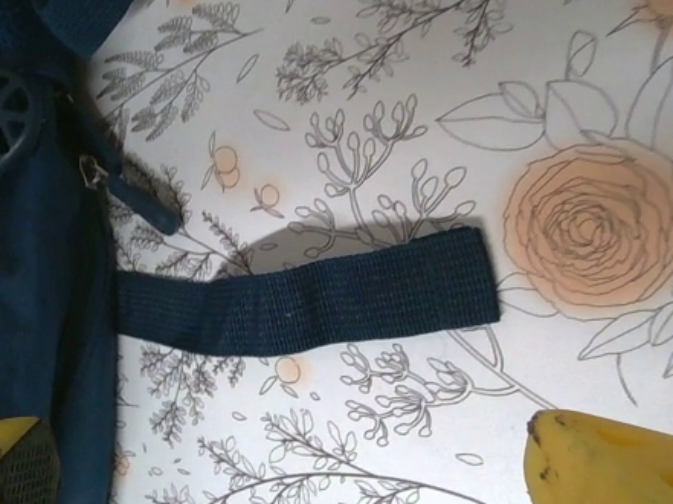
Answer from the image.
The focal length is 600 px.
The spot at (322, 29) is at a depth of 17 centimeters.
The z-distance from the camera to the spot at (264, 327) is 18 centimeters.
The direct distance between the spot at (127, 110) and the loose navy strap at (309, 295) works out to 10 centimeters.
The range from the camera to the loose navy strap at (309, 295) is 17 centimeters.
The spot at (16, 132) appears at a camera distance of 17 centimeters.
The range from the camera to the spot at (484, 436) is 16 centimeters.
Relative to the camera, the spot at (127, 110) sits at a depth of 21 centimeters.
The 3D distance between the spot at (264, 327) and the spot at (484, 436) comes to 7 centimeters.
